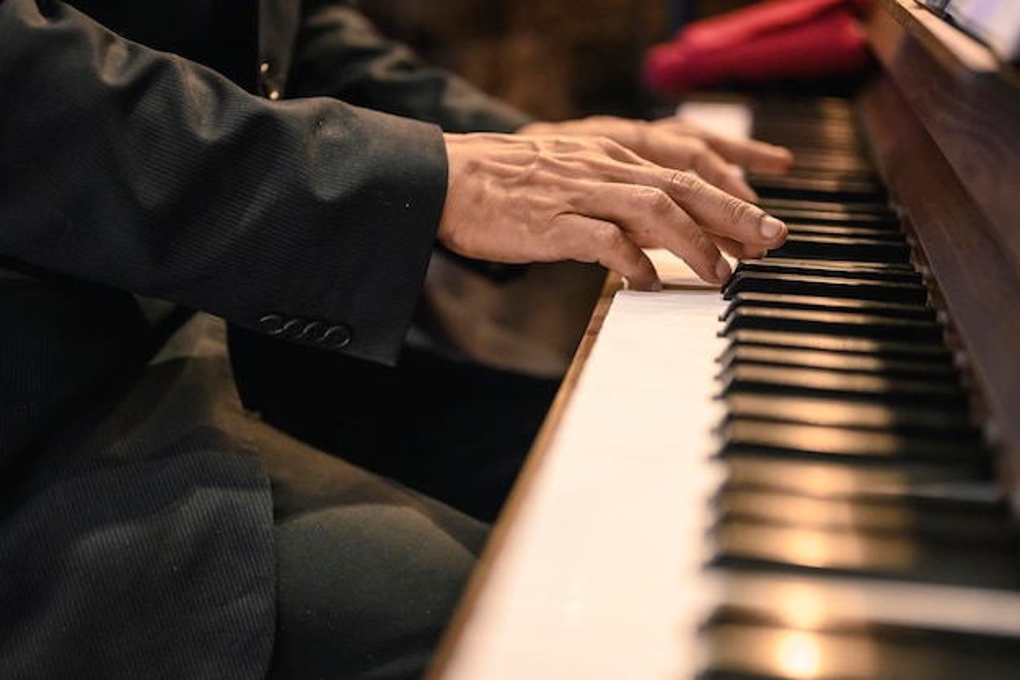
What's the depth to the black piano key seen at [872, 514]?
About 510 millimeters from the camera.

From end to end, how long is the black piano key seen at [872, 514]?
It's about 93 millimeters long.

